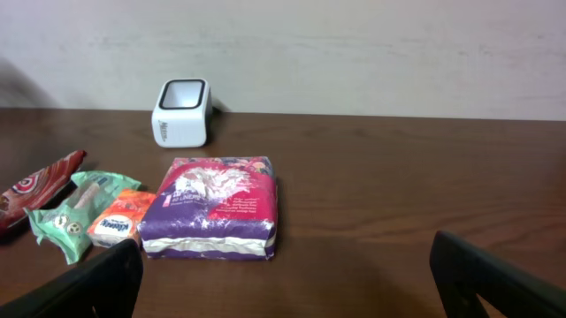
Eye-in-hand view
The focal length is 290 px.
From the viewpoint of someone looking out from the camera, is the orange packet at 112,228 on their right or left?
left
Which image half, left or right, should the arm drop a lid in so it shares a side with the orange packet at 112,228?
left
